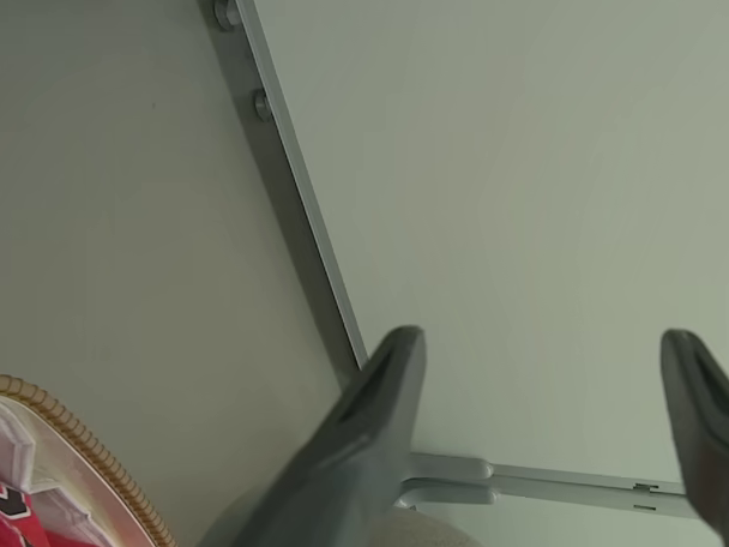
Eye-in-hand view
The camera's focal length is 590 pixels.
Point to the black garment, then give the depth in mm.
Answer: Black garment not visible.
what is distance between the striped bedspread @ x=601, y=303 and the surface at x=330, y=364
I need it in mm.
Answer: Not in view.
